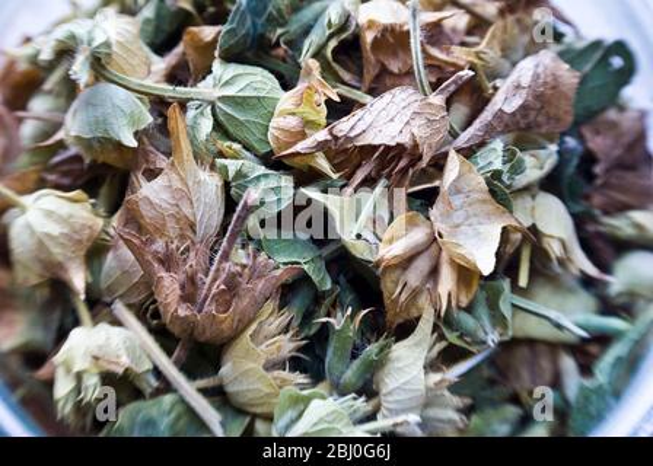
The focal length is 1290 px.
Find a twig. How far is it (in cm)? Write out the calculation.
Position in the image: (171, 370)
Endpoints: (114, 303), (223, 436)
Size in the image = √((223 − 114)² + (436 − 303)²) = 172 px
Actual size ≈ 1.7 cm
Depth = focal length × actual size / size in the image = 1290 × 1.7 / 172 = 12.8 cm
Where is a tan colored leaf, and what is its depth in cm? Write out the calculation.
Position in the image: (385, 136)
Endpoints: (280, 158), (468, 76)
Size in the image = √((468 − 280)² + (158 − 76)²) = 205 px
Actual size ≈ 2.1 cm
Depth = focal length × actual size / size in the image = 1290 × 2.1 / 205 = 13.2 cm
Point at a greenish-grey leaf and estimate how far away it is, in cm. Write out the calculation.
Position in the image: (172, 420)
Endpoints: (107, 425), (249, 417)
Size in the image = √((249 − 107)² + (425 − 417)²) = 142 px
Actual size ≈ 1.4 cm
Depth = focal length × actual size / size in the image = 1290 × 1.4 / 142 = 12.7 cm
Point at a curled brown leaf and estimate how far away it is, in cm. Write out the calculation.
Position in the image: (528, 101)
Endpoints: (454, 147), (576, 72)
Size in the image = √((576 − 454)² + (147 − 72)²) = 143 px
Actual size ≈ 1.5 cm
Depth = focal length × actual size / size in the image = 1290 × 1.5 / 143 = 13.5 cm
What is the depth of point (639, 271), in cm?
14.2
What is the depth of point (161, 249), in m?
0.13
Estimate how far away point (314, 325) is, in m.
0.13
